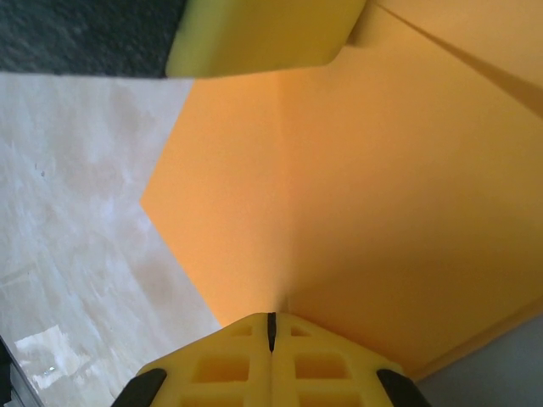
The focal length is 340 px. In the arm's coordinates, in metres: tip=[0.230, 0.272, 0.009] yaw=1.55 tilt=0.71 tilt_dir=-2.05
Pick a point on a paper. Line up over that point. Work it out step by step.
Paper: pixel (382, 195)
Where the gripper would land: (279, 329)
Gap right in the image ≈ 0.027 m
Gap up in the image ≈ 0.041 m
Image right, in the arm's axes = (cos(yaw), sin(yaw)) = (cos(1.55), sin(1.55)) = (0.021, 1.000)
Image up, in the arm's axes = (-sin(yaw), cos(yaw)) = (-1.000, 0.021)
Move = gap right × image right + gap up × image up = 0.027 × (0.021, 1.000) + 0.041 × (-1.000, 0.021) = (-0.040, 0.028) m
Goal = tip + move = (0.230, 0.272) + (-0.040, 0.028) = (0.190, 0.300) m
Length of the move = √((-0.040)² + 0.028²) = 0.049 m
Lined up before the move (within 0.02 m)? 0.049 ≥ 0.02, so no
